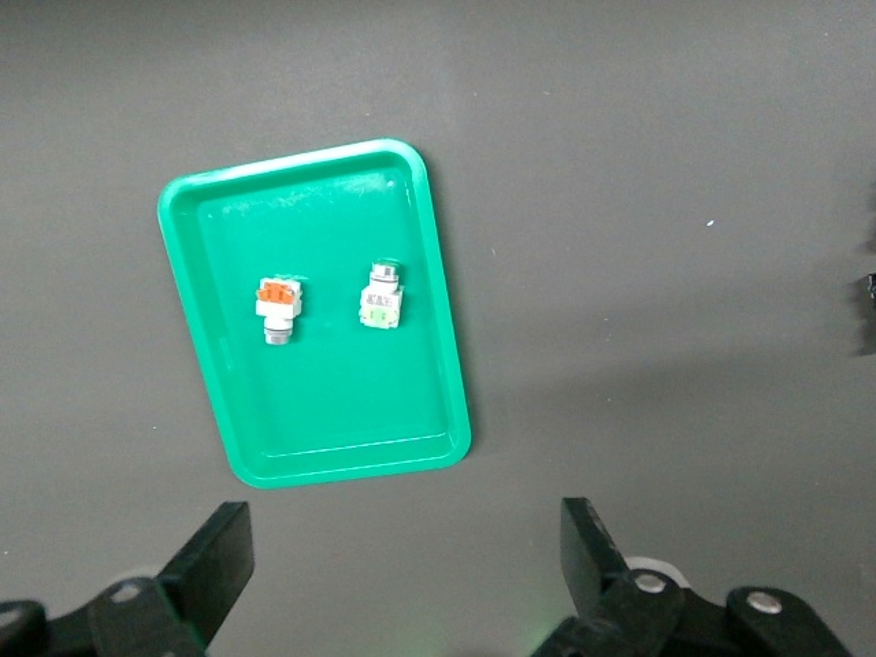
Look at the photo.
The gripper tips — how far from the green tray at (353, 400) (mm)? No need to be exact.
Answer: 419
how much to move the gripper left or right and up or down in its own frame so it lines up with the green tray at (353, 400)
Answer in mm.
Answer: left by 86 / down by 45
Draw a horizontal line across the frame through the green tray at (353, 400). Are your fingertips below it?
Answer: yes
